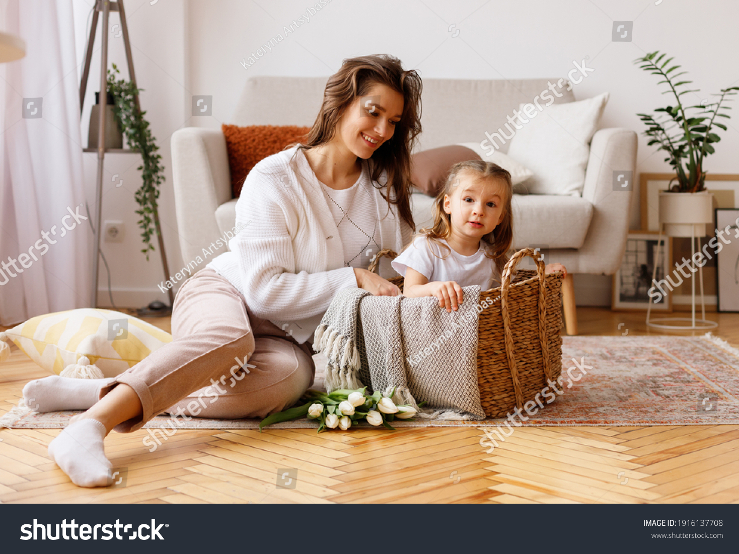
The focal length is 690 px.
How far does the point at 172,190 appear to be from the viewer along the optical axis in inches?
113

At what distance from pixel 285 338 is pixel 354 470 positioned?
0.45 metres

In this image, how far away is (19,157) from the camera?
221 centimetres

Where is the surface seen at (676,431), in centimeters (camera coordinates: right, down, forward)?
(58, 29, 130)

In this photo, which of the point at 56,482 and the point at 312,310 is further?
the point at 312,310

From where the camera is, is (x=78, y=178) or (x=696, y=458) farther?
(x=78, y=178)

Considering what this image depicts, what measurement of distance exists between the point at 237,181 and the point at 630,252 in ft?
5.21

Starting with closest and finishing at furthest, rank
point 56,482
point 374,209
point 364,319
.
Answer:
point 56,482 → point 364,319 → point 374,209

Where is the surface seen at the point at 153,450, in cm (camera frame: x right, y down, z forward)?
(-38, 30, 120)

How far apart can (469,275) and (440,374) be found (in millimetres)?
269

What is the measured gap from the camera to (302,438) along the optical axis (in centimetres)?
127

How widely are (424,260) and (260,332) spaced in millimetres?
386

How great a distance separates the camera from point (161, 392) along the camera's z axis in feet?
3.79

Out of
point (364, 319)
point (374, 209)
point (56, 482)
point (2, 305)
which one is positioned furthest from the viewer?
point (2, 305)

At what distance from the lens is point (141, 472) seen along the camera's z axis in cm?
109

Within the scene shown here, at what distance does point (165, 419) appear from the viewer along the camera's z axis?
4.45 ft

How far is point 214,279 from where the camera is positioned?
1.51m

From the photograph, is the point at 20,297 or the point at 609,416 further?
the point at 20,297

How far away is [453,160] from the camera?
7.58 ft

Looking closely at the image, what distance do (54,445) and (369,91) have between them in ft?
2.90

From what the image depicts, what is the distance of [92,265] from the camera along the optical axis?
2.58m

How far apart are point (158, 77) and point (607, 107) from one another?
1.85m

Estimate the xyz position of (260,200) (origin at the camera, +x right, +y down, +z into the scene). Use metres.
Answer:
(-0.22, -0.16, 1.40)
